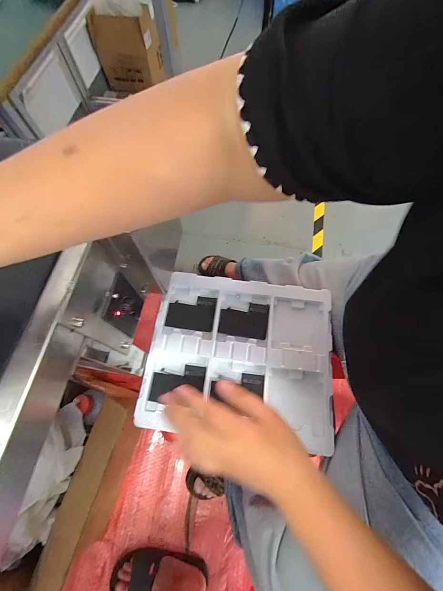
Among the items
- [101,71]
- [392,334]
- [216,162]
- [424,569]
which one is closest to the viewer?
[216,162]

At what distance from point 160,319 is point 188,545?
71.4 centimetres

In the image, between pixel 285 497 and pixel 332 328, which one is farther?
pixel 332 328

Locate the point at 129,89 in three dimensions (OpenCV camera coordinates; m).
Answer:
(-0.532, -1.192, 1.539)

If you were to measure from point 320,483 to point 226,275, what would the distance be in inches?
32.46

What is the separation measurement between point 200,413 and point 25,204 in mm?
222

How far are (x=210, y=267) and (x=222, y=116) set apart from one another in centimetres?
87.0

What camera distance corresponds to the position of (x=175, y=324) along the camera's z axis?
494mm

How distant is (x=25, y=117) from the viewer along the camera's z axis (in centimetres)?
49.0

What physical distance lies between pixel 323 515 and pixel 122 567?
2.700 feet

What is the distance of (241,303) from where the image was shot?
511mm

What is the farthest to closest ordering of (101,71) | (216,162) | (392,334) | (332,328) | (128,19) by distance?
(101,71)
(128,19)
(332,328)
(392,334)
(216,162)

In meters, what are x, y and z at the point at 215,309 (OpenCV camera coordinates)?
(-0.011, 0.026, 0.507)

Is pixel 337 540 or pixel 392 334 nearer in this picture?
pixel 337 540

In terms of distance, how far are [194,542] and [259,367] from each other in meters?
0.664

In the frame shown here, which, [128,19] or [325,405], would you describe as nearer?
[325,405]

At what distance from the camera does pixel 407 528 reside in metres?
0.309

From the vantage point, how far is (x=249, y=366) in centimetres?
46.3

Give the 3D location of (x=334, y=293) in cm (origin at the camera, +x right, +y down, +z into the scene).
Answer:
(21.5, -0.3, 50.4)

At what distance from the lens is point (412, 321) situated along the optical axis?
0.417 metres

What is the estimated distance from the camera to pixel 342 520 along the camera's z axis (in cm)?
22.0

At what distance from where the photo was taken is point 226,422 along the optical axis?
0.258 metres

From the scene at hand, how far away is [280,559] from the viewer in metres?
0.343
